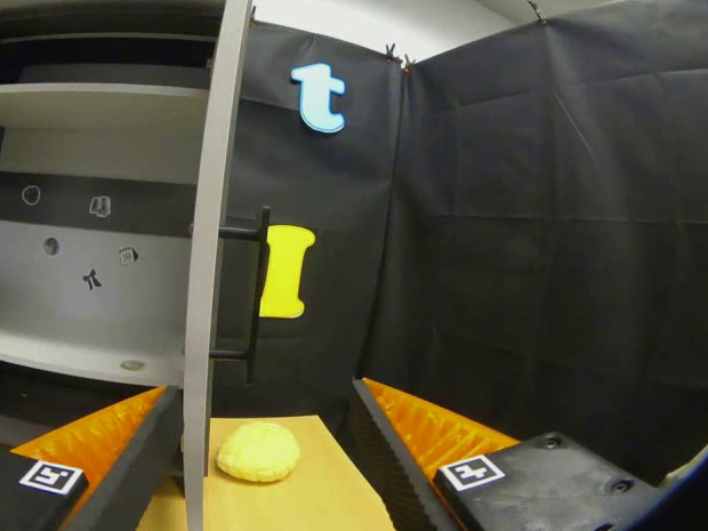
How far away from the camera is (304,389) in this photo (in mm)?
1262

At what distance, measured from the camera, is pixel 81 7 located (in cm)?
30.5

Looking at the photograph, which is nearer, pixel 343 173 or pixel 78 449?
pixel 78 449

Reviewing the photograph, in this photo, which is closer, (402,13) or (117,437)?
(117,437)

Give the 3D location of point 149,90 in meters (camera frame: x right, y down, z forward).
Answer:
(-0.269, -0.271, 0.387)

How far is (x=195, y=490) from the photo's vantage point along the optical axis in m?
0.23

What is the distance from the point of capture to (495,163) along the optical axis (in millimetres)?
966

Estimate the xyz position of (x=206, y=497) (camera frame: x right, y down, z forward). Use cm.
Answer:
(-24.2, 53.4, 54.7)

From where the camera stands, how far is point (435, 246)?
1.14 meters

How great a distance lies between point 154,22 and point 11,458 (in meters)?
0.67

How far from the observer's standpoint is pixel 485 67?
3.173 feet

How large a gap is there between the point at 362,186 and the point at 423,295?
0.46 metres

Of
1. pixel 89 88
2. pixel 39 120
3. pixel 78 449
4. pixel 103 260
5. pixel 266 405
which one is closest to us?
pixel 78 449

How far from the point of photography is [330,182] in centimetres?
118.6

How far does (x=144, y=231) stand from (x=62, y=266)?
0.21 meters

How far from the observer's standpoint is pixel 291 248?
45.33 inches

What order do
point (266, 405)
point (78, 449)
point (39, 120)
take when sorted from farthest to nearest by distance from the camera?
point (266, 405), point (39, 120), point (78, 449)

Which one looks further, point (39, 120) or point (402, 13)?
point (402, 13)

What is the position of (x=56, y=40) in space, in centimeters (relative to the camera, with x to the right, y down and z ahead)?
(-52.3, -47.2, 38.0)

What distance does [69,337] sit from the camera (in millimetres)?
496

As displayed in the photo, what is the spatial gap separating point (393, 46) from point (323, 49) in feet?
1.26

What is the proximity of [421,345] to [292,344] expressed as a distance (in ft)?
1.40

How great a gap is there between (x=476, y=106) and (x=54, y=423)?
143.7 cm
